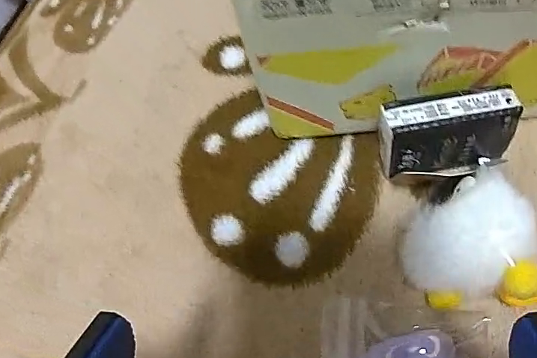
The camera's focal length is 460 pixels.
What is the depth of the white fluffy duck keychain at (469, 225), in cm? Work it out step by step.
Physical size ≈ 4.9 cm
Opposite edges: (467, 177), (472, 298)
Size in the image = √((472 − 467)² + (298 − 177)²) = 121 px
Distance = focal length × physical size ÷ size in the image = 460 × 4.9 ÷ 121 = 18.6 cm
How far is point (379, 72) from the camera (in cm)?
19.8
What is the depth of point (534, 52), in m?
0.19
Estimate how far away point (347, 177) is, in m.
0.24
